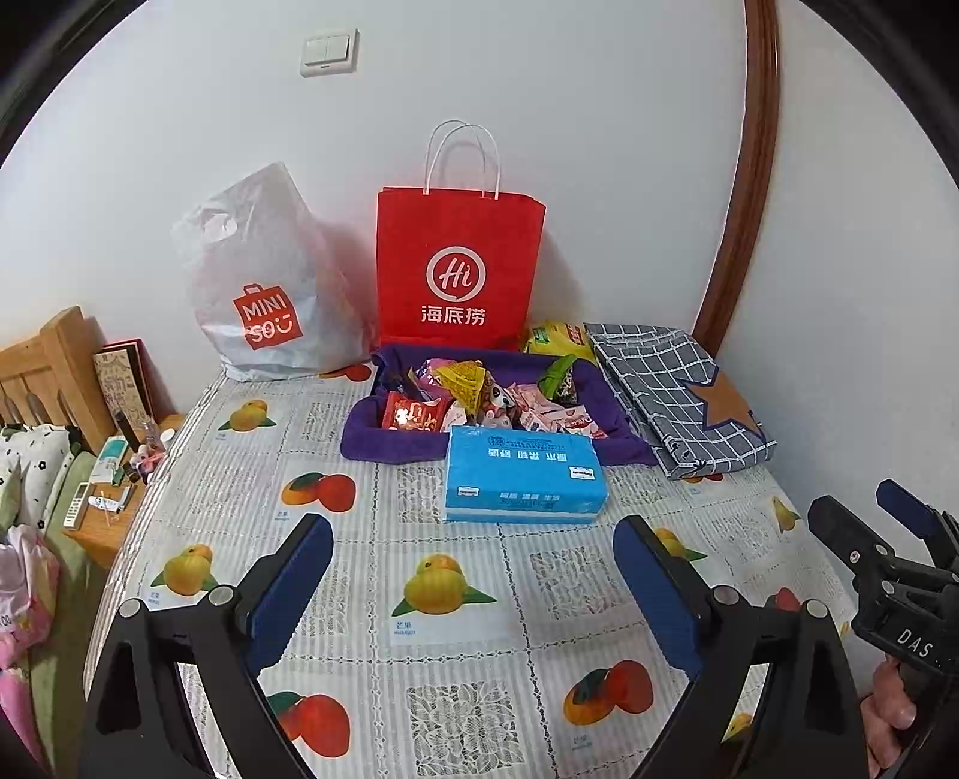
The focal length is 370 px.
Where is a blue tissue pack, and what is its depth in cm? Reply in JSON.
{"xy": [523, 477], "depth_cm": 33.4}
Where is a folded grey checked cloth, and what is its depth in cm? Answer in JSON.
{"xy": [678, 395], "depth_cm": 54.9}
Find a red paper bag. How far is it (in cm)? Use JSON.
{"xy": [459, 269], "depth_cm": 49.4}
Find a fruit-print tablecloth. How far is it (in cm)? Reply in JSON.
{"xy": [420, 540], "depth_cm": 33.4}
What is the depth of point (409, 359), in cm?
55.7
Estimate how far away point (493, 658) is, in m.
0.246
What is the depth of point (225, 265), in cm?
37.3
